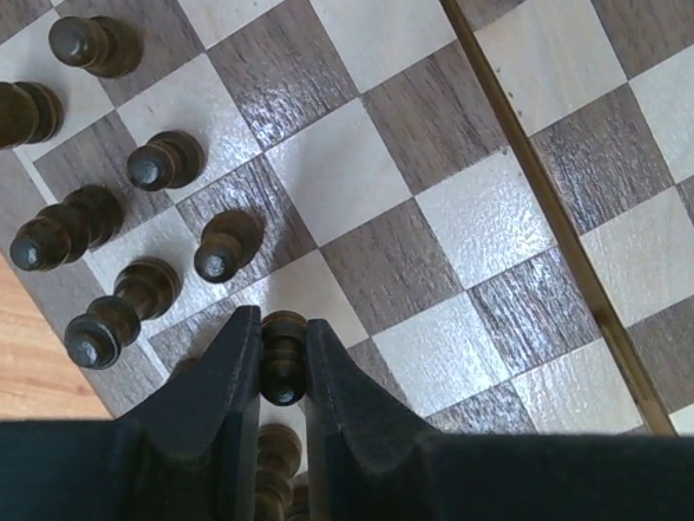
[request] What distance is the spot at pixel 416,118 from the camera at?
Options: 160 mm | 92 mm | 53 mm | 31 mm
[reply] 160 mm
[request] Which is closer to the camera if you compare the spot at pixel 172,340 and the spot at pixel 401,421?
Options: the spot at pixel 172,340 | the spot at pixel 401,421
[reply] the spot at pixel 401,421
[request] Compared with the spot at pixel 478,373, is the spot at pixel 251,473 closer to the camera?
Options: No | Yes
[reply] Yes
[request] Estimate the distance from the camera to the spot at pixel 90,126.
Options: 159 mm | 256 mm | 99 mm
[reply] 159 mm
